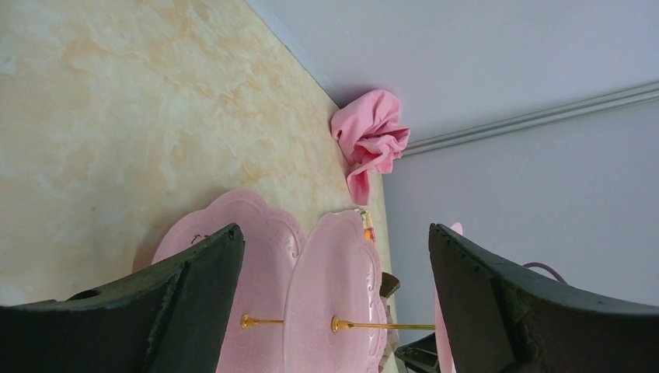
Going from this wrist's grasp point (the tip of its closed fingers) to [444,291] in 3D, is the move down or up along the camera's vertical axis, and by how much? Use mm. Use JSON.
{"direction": "down", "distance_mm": 20}

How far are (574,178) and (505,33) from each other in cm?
40.4

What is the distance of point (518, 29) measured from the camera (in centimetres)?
58.3

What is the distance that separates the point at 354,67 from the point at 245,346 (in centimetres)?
52.5

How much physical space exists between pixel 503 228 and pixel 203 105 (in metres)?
0.742

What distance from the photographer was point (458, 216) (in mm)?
868

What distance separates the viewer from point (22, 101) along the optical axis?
8.12 inches

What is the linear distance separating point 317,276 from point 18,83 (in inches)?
9.37

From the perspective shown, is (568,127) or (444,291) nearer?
(444,291)

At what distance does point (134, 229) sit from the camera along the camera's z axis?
0.255 metres

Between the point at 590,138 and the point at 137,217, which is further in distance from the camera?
the point at 590,138

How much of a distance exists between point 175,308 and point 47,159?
19.7 centimetres

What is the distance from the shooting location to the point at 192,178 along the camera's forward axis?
31.6 cm

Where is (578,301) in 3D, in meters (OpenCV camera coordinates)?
(0.048, 0.023, 0.065)

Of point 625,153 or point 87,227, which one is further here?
point 625,153

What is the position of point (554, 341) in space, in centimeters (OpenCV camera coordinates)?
(4.2, 2.9, 6.3)

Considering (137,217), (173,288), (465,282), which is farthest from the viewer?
(137,217)

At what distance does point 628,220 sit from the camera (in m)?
0.710

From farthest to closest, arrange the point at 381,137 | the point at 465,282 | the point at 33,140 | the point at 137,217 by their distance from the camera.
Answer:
the point at 381,137 → the point at 137,217 → the point at 33,140 → the point at 465,282

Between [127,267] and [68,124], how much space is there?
0.108 m

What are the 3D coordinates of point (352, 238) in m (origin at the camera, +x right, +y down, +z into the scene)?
(0.017, 0.052, 0.337)

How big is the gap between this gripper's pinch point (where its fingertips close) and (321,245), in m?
0.132

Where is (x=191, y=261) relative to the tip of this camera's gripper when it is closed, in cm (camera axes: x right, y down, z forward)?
(-4.2, 0.2, -5.2)

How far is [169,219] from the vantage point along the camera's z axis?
11.19 inches

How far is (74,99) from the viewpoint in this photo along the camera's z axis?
23.4 cm

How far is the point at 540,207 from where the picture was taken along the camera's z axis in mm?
790

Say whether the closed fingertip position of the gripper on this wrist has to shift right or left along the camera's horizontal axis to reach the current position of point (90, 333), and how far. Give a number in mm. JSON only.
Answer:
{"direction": "left", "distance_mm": 42}
